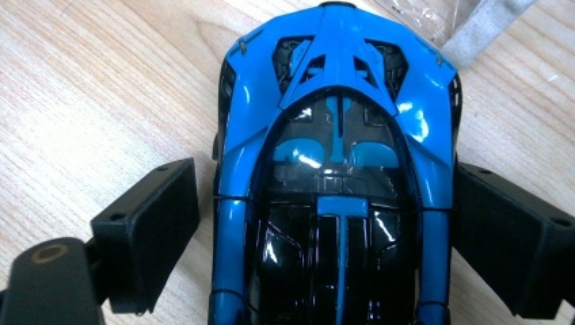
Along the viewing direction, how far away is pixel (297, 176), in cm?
7.1 cm

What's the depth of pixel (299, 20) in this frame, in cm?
8.8 cm

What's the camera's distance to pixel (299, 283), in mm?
63 mm

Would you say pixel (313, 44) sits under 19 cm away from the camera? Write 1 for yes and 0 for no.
1

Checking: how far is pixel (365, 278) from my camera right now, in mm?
63 mm

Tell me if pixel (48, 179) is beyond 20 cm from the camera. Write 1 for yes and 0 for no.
0

